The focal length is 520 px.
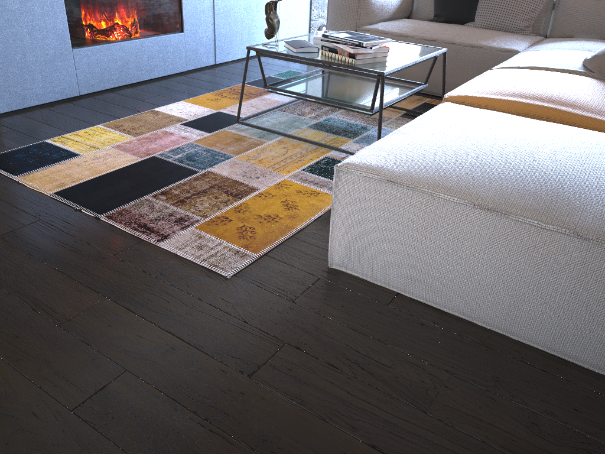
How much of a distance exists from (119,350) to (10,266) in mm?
545

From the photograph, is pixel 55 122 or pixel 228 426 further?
pixel 55 122

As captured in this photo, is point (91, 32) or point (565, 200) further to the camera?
point (91, 32)

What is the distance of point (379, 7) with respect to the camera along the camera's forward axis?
3.67 meters

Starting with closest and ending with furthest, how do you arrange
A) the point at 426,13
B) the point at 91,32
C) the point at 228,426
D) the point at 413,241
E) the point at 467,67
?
the point at 228,426 → the point at 413,241 → the point at 91,32 → the point at 467,67 → the point at 426,13

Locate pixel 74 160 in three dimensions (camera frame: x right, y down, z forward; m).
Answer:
(-0.99, -0.30, 2.27)

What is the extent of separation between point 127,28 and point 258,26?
129 centimetres

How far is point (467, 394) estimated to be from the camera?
3.99ft

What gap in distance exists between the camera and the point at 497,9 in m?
3.51

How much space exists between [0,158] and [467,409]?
211 cm

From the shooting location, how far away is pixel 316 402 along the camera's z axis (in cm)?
117

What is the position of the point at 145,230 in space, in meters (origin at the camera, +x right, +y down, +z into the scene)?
(-0.53, 0.00, 1.78)

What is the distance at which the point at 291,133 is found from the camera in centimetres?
270

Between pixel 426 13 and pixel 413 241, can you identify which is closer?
pixel 413 241

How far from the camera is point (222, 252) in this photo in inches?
66.1

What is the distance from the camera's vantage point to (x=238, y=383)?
3.98 feet

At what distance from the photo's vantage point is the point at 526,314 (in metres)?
1.32

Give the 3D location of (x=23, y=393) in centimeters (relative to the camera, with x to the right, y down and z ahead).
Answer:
(-62, 36, 116)

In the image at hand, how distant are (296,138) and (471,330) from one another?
1455 mm

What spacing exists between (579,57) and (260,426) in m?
2.54

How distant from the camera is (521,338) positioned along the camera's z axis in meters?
1.38

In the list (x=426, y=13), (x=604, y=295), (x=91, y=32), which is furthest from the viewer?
(x=426, y=13)

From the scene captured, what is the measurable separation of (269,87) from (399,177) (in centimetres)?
145
